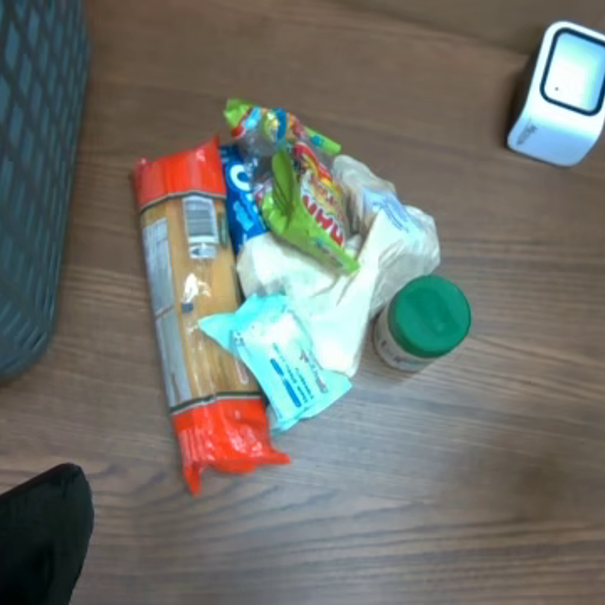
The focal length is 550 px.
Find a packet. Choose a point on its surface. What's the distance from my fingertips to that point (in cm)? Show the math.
Where the fingertips would meet: at (365, 497), depth ≈ 9.5 cm
Packet: at (259, 333), depth ≈ 43.0 cm
Forward = object depth - fingertip depth = 43.0 - 9.5 = 33.5 cm
Right of the fingertips ≈ -8.7 cm
Down from the fingertips ≈ -1.0 cm
Straight-line distance = √(forward² + right² + down²) = √(33.5² + (-8.7)² + (-1.0)²) = 34.6 cm
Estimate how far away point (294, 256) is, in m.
0.481
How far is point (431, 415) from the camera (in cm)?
50.8
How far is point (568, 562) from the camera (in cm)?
49.3
